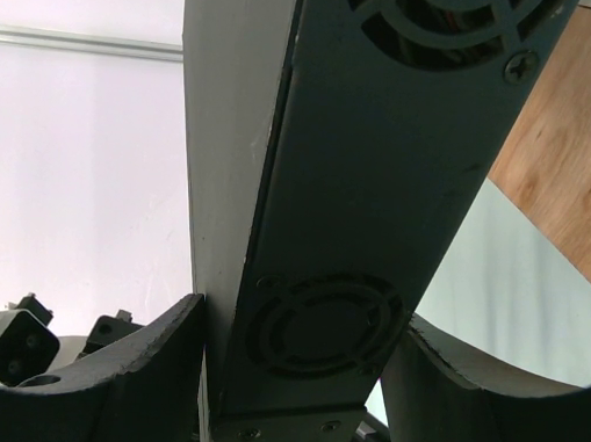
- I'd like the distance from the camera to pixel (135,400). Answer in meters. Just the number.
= 0.077
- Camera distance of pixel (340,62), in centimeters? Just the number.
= 6.3
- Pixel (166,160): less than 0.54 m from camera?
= no
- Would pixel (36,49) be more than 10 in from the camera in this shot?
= yes
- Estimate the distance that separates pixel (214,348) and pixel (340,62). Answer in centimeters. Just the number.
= 8.2
